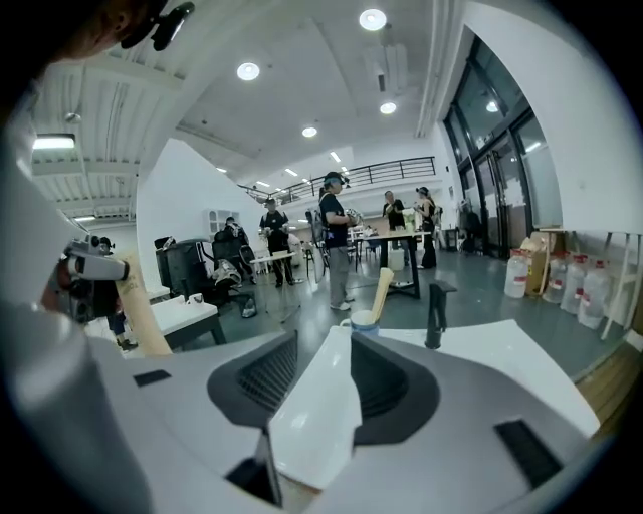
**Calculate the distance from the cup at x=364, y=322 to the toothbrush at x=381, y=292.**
0.09 meters

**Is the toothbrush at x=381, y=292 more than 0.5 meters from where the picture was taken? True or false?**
False

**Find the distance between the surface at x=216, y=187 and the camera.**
3.23 meters

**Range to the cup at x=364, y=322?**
0.35 meters

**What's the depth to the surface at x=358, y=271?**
3.27 meters

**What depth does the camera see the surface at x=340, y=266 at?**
1.57 meters

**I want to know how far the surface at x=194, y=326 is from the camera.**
0.62 meters

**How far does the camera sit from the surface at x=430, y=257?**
2.72 meters

